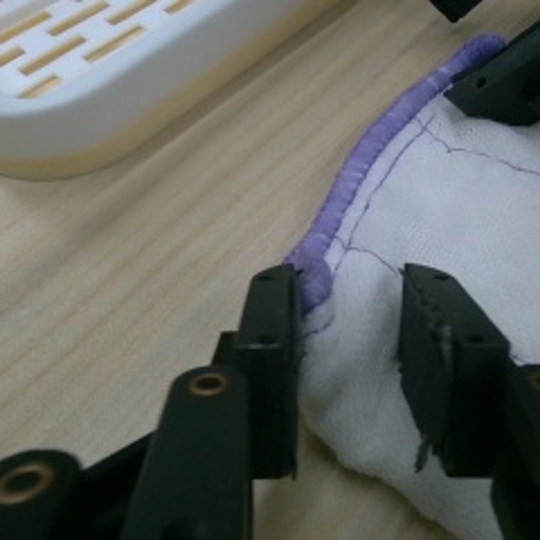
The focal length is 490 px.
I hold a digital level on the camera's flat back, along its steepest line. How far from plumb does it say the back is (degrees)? 61
